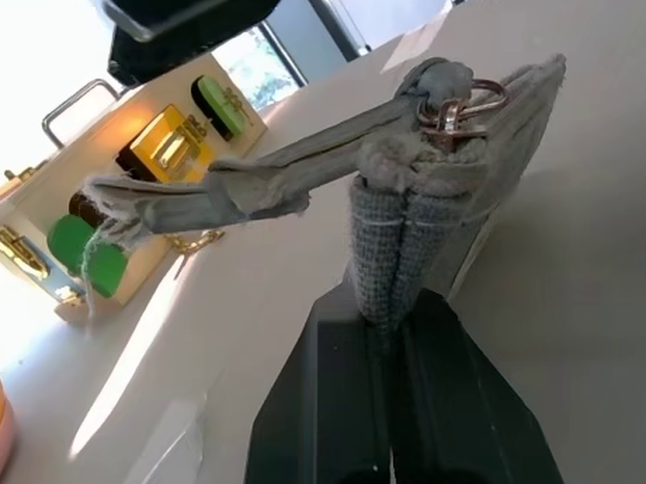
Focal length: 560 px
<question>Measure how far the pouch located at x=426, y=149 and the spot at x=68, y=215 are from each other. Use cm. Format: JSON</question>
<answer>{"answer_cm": 44.1}</answer>
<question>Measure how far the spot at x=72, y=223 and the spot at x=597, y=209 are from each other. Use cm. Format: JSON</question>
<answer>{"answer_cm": 39.6}</answer>
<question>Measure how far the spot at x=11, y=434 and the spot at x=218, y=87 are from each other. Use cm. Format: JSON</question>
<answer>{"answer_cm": 40.0}</answer>
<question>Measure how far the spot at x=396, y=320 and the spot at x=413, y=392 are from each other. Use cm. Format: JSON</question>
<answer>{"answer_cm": 1.3}</answer>
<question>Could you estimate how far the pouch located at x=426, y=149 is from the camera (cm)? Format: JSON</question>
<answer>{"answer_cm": 7.7}</answer>
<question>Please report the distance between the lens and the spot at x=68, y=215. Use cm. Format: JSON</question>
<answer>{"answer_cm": 45.6}</answer>
